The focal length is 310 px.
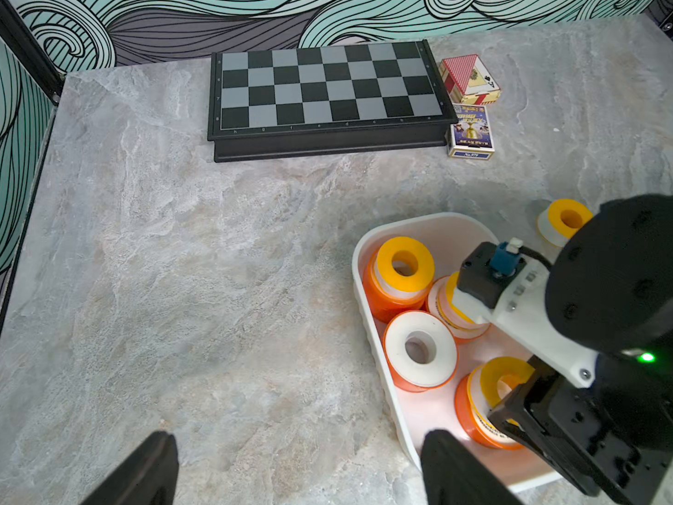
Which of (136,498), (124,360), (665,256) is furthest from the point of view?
(124,360)

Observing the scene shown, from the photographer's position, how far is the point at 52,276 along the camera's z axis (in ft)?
1.153

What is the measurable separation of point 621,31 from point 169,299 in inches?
35.72

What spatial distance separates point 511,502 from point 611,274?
0.395 feet

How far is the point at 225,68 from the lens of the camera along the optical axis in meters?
0.483

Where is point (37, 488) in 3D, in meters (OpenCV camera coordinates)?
(-0.294, 0.217, 0.261)

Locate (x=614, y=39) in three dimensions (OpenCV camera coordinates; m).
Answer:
(0.505, -0.366, 0.651)

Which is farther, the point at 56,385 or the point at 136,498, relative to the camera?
the point at 56,385

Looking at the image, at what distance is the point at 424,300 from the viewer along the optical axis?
1.147ft

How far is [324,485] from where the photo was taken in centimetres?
29.3

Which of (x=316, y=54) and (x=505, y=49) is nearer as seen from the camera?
(x=316, y=54)

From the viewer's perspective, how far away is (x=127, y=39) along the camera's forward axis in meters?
0.508

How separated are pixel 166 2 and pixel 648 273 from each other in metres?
0.655

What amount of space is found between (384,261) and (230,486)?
257 mm

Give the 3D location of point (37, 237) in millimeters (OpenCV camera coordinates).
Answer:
(-404, -19, 372)

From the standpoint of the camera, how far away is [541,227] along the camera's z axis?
1.451 feet

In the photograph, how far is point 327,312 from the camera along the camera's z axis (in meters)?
0.368

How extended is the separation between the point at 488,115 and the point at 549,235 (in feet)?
0.702

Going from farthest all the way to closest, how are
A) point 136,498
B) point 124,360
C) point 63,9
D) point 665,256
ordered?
1. point 63,9
2. point 124,360
3. point 665,256
4. point 136,498

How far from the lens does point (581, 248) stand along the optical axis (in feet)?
0.554

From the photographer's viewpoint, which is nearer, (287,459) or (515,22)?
(287,459)

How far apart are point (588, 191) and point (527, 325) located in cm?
37.9

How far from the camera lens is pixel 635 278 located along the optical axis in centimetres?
13.7
